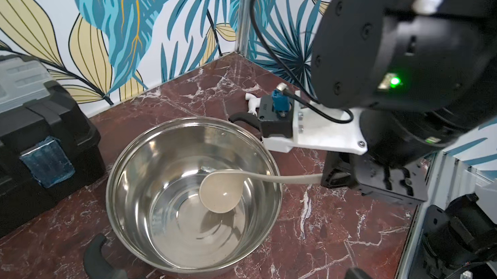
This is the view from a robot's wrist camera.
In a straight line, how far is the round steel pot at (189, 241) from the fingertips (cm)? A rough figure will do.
33
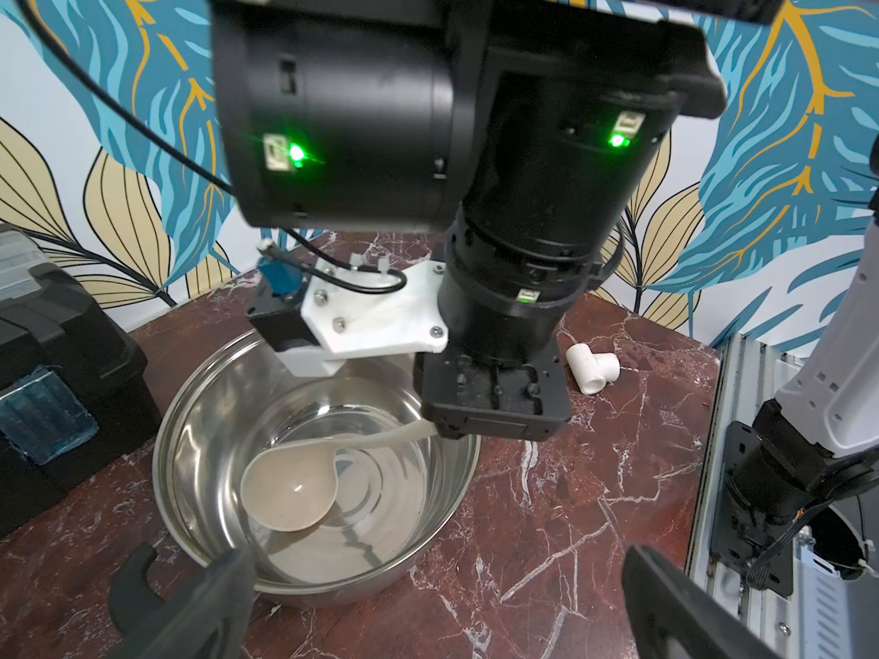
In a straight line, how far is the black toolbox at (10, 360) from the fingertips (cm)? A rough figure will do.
38
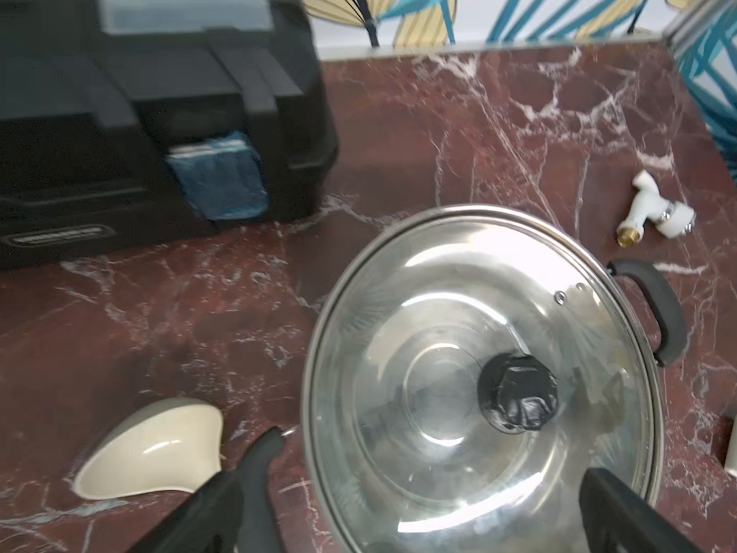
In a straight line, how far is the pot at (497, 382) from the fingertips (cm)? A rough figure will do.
12
